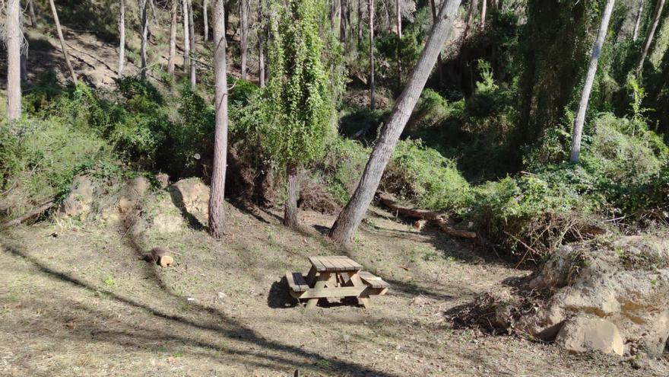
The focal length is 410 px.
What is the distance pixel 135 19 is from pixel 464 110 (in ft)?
82.4

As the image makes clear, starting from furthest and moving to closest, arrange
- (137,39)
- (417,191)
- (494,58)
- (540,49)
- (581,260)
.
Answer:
(137,39), (494,58), (540,49), (417,191), (581,260)

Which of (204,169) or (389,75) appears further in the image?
(389,75)

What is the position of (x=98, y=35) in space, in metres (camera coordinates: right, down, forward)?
(-16.46, -10.66, 28.61)

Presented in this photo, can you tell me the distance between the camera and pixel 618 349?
4.57 metres

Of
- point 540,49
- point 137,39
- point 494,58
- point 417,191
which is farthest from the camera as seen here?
point 137,39

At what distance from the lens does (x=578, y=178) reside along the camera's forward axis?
31.3 ft

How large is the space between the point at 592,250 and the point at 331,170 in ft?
24.4

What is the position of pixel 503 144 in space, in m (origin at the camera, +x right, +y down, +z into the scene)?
(7.28, -1.90, 17.66)

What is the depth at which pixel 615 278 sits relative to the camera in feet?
16.1

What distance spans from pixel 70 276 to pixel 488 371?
597cm

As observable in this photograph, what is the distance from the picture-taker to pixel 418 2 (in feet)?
110

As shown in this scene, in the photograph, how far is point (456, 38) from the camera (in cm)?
2666

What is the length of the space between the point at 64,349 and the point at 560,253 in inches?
236

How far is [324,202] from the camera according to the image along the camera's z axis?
11062 mm

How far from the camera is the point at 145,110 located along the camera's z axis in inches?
582

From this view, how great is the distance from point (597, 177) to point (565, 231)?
8.03 feet

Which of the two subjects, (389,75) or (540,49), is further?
(389,75)

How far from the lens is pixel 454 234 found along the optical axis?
32.4ft

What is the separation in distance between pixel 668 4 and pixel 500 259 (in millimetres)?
20598

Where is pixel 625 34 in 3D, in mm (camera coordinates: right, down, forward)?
(22448, -11855, 31672)

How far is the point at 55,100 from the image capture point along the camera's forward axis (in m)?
13.9

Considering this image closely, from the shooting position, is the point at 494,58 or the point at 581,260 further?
the point at 494,58
